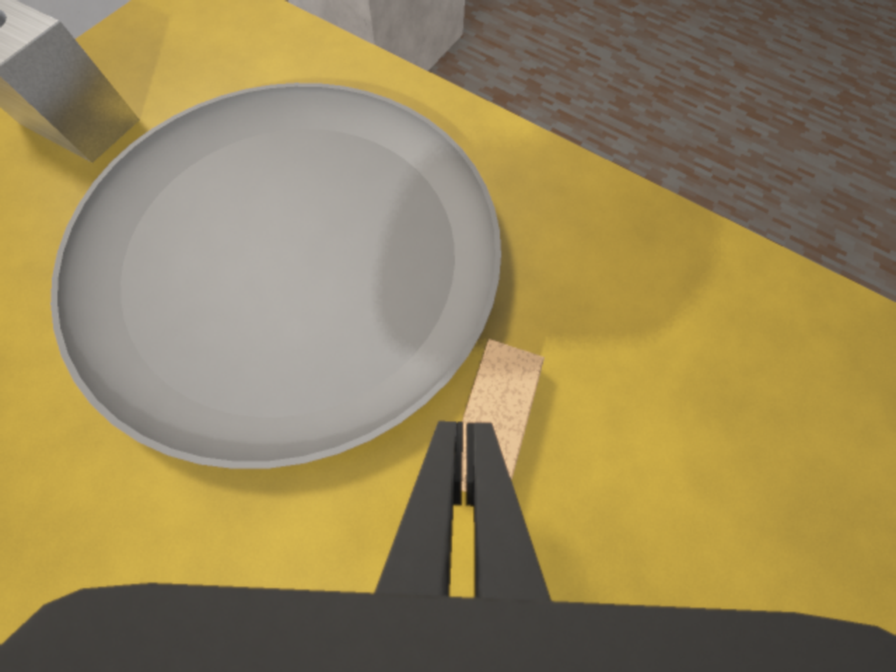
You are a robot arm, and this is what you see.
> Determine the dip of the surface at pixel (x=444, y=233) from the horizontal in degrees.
about 0°
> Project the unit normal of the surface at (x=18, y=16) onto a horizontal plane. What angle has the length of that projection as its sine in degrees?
about 0°
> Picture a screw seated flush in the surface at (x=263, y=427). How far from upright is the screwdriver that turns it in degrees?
about 21°
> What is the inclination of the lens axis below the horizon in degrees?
about 70°
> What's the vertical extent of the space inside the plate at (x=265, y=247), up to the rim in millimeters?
about 12 mm
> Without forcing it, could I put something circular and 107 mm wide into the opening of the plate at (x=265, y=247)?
yes
